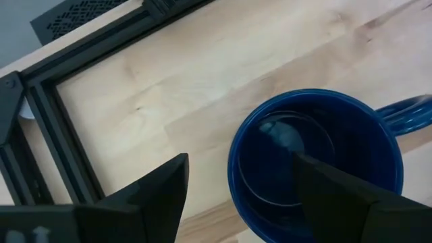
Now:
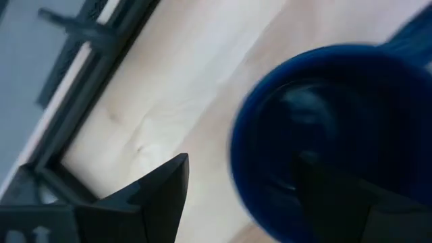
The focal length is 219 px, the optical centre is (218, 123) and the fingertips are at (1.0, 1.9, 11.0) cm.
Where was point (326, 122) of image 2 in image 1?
[298, 151]
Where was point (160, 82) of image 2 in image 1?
[185, 62]
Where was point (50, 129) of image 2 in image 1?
[60, 55]
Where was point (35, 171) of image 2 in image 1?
[27, 83]
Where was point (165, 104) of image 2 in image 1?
[179, 81]
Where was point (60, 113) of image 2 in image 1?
[79, 45]
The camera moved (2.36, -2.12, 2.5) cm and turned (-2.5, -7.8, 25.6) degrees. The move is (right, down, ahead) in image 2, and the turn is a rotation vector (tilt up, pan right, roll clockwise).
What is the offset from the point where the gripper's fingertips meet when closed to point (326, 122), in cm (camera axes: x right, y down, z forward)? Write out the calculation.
Match in image 1: (298, 151)
Lens distortion: small
Corrected for the turn = (298, 151) rotated by (2.5, 7.8, -25.6) degrees = (335, 97)
Shift in y = 97 - 122 = -25 px
Pixels from centre = 97 - 123 = -26 px
Depth = (focal length * move down - pixels from centre * move ahead) / shift = (219 * (-2.12) - (-26) * 2.5) / (-25) = (-464.28 - (-65)) / (-25) = -399.28 / (-25) = 16.0 cm
Right of the camera = (x - centre x) * depth / focal length = (326 - 218) * 16.0 / 219 = 7.9 cm
Down from the camera = (y - centre y) * depth / focal length = (122 - 123) * 16.0 / 219 = -0.1 cm
Offset = (right, down, depth) - fingertips = (7.9, -0.1, 16.0) - (1.0, 1.9, 11.0) = (6.9, -2.0, 5.0) cm
If I closed now, would that point be between the fingertips? no
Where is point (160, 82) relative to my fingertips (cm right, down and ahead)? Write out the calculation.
Match in image 1: (185, 62)
Lens distortion: small
Corrected for the turn = (185, 62) rotated by (2.5, 7.8, -25.6) degrees = (189, 67)
Shift in x = 189 - 160 = 29 px
Pixels from centre = 189 - 218 = -29 px
Depth = (focal length * move right - pixels from centre * move ahead) / shift = (219 * 2.36 - (-29) * 2.5) / 29 = (516.84 - (-72.5)) / 29 = 589.34 / 29 = 20.3 cm
Right of the camera = (x - centre x) * depth / focal length = (160 - 218) * 20.3 / 219 = -5.4 cm
Down from the camera = (y - centre y) * depth / focal length = (82 - 123) * 20.3 / 219 = -3.8 cm
Offset = (right, down, depth) - fingertips = (-5.4, -3.8, 20.3) - (1.0, 1.9, 11.0) = (-6.4, -5.7, 9.3) cm
If I closed now, would that point be between the fingertips? no
